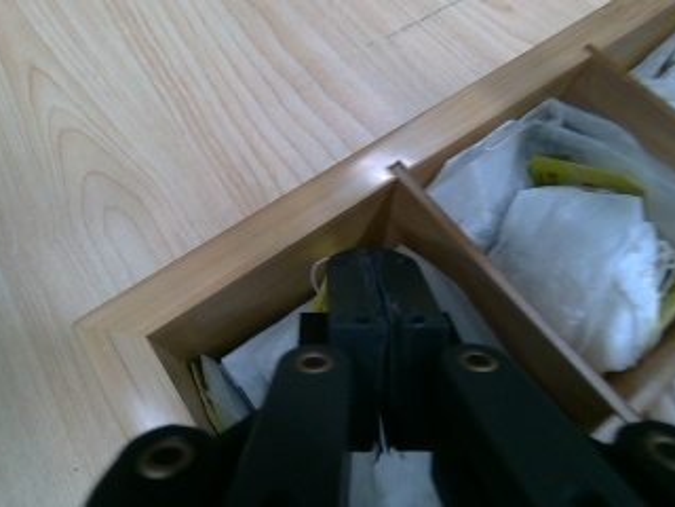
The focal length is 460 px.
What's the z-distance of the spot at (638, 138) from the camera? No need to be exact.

12cm, roughly.

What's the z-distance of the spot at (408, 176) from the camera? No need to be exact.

11cm, roughly.

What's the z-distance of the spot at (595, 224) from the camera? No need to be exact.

11cm, roughly.

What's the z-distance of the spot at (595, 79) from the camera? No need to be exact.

13cm, roughly.

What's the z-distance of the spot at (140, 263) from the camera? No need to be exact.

18cm, roughly.

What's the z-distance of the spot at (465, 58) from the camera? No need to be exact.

23cm, roughly.

